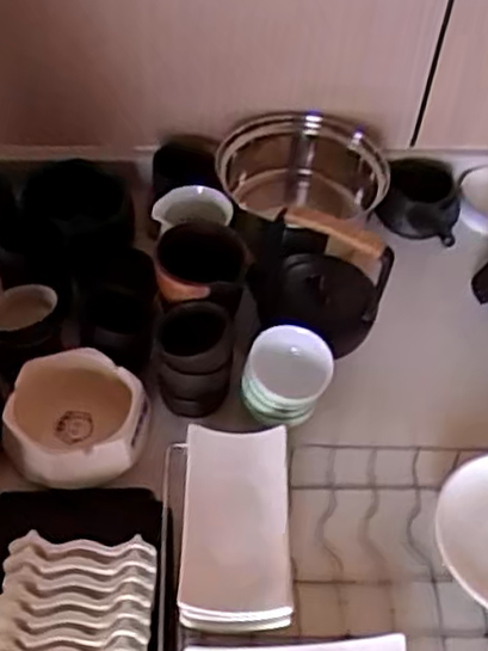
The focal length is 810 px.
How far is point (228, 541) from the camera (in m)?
0.580
